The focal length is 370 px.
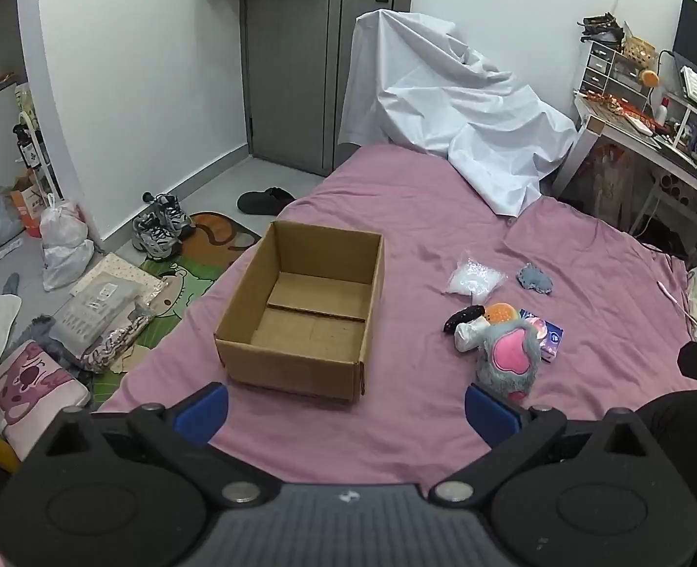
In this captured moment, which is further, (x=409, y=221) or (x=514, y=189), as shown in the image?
(x=514, y=189)

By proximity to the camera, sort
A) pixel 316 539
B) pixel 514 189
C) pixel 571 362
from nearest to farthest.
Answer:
pixel 316 539 → pixel 571 362 → pixel 514 189

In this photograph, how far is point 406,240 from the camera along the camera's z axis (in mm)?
563

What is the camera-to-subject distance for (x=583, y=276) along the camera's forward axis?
0.532 m

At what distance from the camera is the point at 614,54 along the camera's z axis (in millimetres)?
639

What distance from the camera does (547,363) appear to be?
41.2 cm

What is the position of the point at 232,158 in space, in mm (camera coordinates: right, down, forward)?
(-550, -599, 1600)

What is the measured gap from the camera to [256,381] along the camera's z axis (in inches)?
14.81

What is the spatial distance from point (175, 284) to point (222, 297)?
706mm

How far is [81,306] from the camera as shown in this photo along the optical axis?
2.976 ft

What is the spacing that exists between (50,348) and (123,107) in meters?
0.832

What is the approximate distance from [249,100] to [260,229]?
0.721m

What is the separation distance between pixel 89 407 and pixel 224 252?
671 mm

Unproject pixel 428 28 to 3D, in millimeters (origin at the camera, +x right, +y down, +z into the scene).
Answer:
(211, -680, 777)

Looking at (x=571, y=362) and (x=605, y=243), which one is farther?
(x=605, y=243)

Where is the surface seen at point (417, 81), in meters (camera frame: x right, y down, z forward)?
(0.177, -0.518, 0.820)

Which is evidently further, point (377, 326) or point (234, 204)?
point (234, 204)

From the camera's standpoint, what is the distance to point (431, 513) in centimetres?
5.1

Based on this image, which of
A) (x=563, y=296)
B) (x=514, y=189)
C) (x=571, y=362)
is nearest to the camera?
(x=571, y=362)

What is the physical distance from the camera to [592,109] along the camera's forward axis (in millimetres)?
620

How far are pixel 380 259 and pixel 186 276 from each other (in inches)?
34.76

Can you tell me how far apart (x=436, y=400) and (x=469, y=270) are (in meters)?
0.199

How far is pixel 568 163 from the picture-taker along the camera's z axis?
0.751 meters
